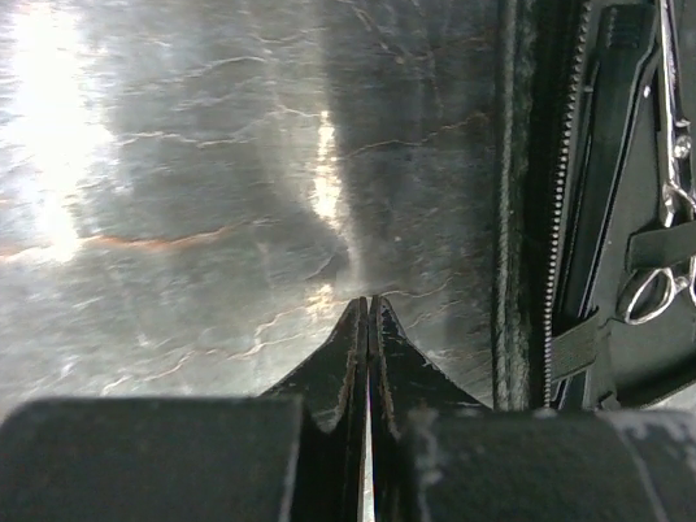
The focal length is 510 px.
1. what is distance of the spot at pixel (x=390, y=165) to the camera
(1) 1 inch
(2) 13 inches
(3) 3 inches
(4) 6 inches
4
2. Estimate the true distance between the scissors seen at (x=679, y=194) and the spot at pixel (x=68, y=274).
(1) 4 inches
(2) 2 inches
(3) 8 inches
3
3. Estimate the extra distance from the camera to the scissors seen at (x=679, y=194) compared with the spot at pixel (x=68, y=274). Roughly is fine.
2 inches.
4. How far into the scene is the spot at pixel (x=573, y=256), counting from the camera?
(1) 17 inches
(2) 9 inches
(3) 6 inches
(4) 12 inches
3
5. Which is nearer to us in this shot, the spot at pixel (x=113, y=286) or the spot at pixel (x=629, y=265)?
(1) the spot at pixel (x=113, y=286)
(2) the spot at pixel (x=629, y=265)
1
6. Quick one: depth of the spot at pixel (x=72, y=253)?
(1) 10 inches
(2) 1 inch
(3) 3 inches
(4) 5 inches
4
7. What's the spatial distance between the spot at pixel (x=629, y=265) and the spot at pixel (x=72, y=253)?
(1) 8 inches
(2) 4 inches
1
